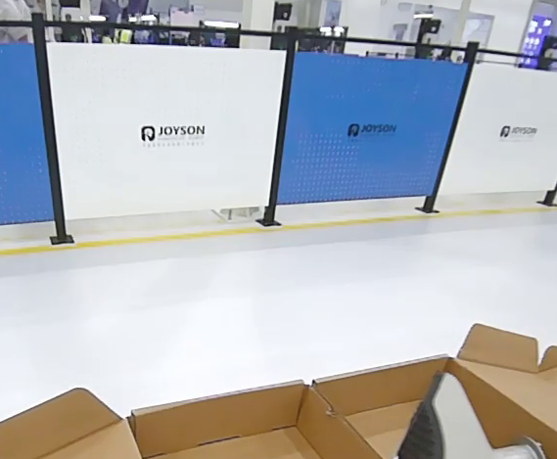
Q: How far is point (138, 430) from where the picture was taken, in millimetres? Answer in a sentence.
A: From where the picture was taken, point (138, 430) is about 432 mm away.
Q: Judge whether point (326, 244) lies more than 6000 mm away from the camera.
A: no
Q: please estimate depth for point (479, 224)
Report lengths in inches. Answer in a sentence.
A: The range from the camera to point (479, 224) is 158.7 in.
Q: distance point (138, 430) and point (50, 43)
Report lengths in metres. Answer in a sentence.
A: The vector from point (138, 430) to point (50, 43) has a length of 2.580 m.
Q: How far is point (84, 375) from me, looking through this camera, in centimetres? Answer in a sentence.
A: The z-distance from the camera to point (84, 375) is 158.5 cm.
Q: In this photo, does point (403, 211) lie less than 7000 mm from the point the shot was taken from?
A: yes
